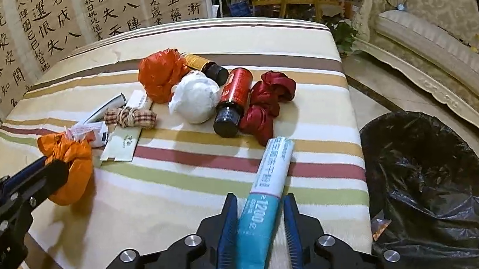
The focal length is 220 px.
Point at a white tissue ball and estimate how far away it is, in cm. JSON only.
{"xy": [194, 100], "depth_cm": 14.9}
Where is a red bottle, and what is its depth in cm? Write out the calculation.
Location: (235, 91)
Endpoints: (220, 99), (245, 106)
Span in the image = sqrt((245 - 220)^2 + (106 - 99)^2) = 26 px
Actual span ≈ 2.1 cm
Distance from the camera = focal length * actual span / span in the image = 220 * 2.1 / 26 = 17.8 cm
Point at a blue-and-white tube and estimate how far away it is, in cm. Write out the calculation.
Location: (257, 220)
Endpoints: (245, 203), (277, 211)
Span in the image = sqrt((277 - 245)^2 + (211 - 203)^2) = 33 px
Actual span ≈ 1.8 cm
Distance from the camera = focal length * actual span / span in the image = 220 * 1.8 / 33 = 12.0 cm
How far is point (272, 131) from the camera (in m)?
0.162
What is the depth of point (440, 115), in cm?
107.9
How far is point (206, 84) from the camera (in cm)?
15.7
